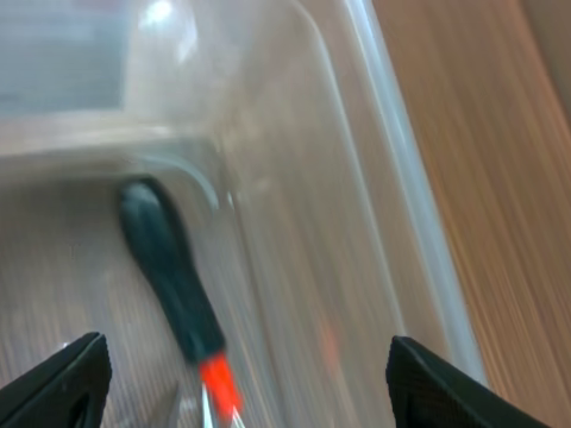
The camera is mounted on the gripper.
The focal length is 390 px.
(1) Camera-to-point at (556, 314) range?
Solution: 0.249 m
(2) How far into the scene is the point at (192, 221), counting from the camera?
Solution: 0.168 m
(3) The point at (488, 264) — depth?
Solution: 0.235 m
